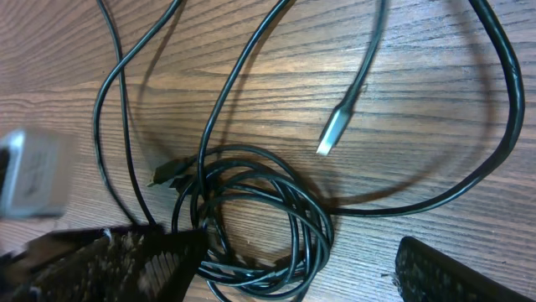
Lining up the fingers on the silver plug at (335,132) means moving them 1.6 inches right and 0.5 inches up.
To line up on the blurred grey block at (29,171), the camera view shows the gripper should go up.
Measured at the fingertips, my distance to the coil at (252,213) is 4.4 inches.
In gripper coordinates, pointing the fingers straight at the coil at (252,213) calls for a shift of 0.4 inches left and 2.3 inches down.
